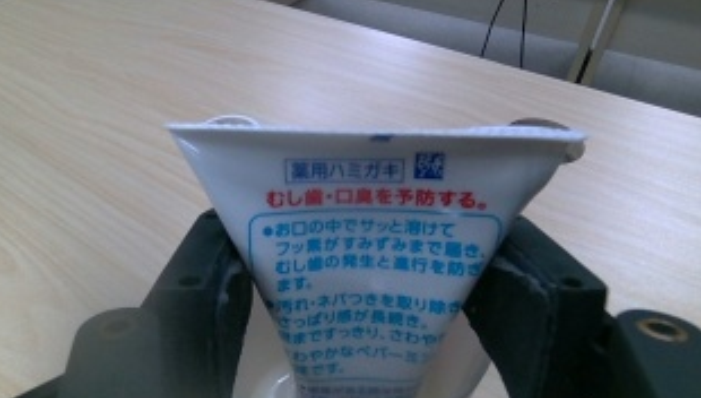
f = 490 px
(1) depth from camera for the spot at pixel (589, 297)
Solution: ~7.0 cm
(2) which is deeper the spot at pixel (304, 32) or the spot at pixel (439, 329)
Solution: the spot at pixel (304, 32)
(3) Now find how far the toothpaste tube near (367, 245) is from the spot at pixel (435, 150).
Solution: ~1.6 cm
(4) How far does the camera sit from the spot at pixel (516, 247)?
Solution: ~8.1 cm
(5) Need to know if the spot at pixel (360, 225) is further from the camera than the spot at pixel (200, 100).
Solution: no
